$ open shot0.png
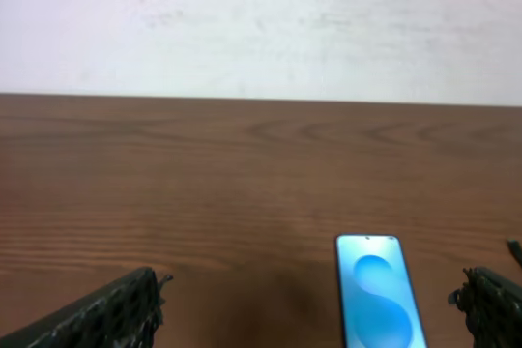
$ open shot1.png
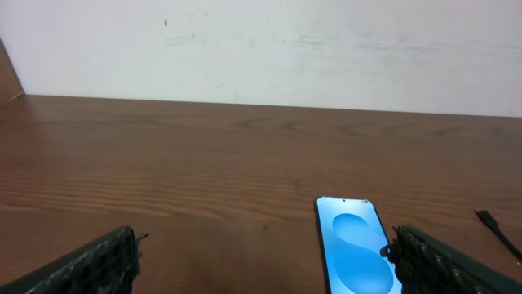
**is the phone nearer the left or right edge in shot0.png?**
right

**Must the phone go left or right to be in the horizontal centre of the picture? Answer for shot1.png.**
left

